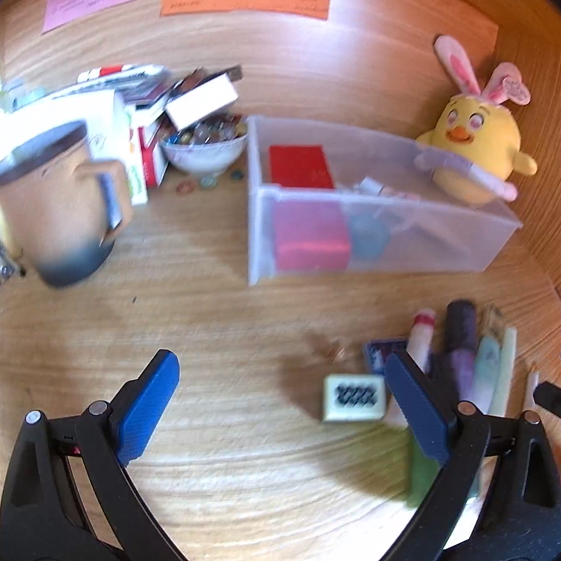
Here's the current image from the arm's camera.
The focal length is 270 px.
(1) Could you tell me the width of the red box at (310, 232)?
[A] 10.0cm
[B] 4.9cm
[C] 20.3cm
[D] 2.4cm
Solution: B
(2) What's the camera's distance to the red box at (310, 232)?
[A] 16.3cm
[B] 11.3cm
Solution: A
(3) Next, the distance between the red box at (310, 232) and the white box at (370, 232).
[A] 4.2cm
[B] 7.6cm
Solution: A
